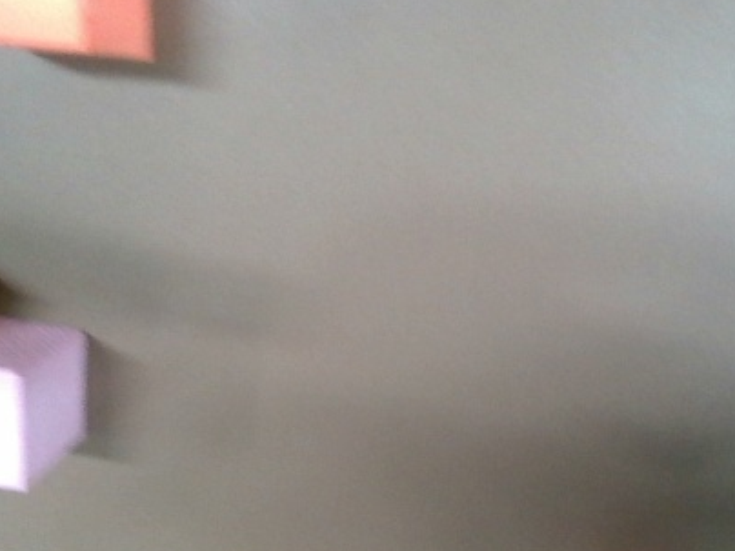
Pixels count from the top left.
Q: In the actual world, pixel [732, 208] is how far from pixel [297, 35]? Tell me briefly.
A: Close to 22.2 centimetres.
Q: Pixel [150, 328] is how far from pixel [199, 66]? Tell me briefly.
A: About 13.4 centimetres apart.
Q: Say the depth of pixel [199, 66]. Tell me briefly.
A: Somewhere near 34.4 centimetres.
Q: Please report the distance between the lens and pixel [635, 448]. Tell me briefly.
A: I'd say 36.9 centimetres.
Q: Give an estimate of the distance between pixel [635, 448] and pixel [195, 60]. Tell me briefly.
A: I get 29.7 centimetres.
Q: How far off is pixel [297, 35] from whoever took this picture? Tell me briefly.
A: Close to 33.5 centimetres.
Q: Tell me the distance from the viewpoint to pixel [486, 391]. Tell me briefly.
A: About 36.9 centimetres from the camera.
